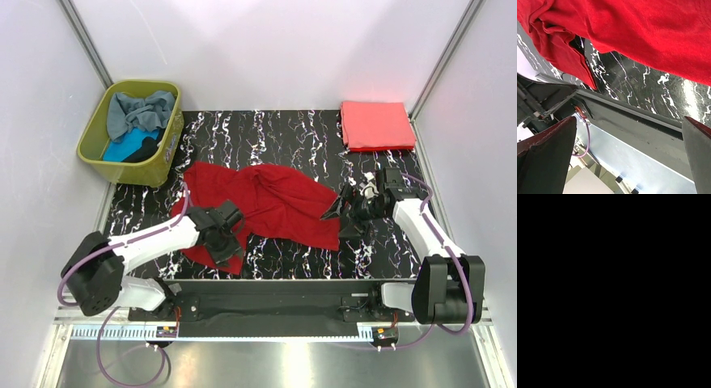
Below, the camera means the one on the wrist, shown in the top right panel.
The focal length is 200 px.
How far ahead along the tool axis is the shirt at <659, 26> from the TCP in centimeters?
9.7 centimeters

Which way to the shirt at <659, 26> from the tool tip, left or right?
Right

